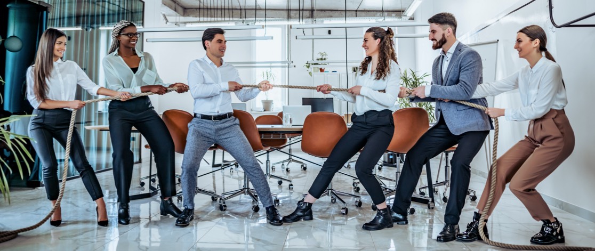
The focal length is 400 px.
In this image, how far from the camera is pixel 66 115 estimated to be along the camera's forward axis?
3.12m

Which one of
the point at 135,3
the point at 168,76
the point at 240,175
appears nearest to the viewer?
the point at 240,175

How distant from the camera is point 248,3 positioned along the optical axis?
1073 cm

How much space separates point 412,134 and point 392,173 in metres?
2.42

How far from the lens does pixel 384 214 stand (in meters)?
2.99

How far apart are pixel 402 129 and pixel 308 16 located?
26.6 feet

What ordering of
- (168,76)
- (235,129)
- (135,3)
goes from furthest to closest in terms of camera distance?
(168,76) → (135,3) → (235,129)

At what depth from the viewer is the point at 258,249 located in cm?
254

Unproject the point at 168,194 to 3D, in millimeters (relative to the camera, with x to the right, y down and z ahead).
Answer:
(-1069, 571, 3309)

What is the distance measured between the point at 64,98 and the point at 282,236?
2035 mm

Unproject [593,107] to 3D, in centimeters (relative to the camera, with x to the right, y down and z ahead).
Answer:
(241, -14, 325)

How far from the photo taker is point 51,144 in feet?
10.2

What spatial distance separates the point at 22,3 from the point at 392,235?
505cm

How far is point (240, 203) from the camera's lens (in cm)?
393

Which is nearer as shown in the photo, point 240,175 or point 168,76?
point 240,175

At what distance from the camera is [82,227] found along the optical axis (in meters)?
3.05

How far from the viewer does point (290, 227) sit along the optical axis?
10.00 ft

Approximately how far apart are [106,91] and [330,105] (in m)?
4.74

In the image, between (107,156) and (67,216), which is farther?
(107,156)

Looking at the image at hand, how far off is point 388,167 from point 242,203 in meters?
3.71

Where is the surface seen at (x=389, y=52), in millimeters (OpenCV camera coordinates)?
(702, -557, 3041)

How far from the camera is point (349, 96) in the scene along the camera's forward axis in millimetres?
3320

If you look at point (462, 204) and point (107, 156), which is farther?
point (107, 156)
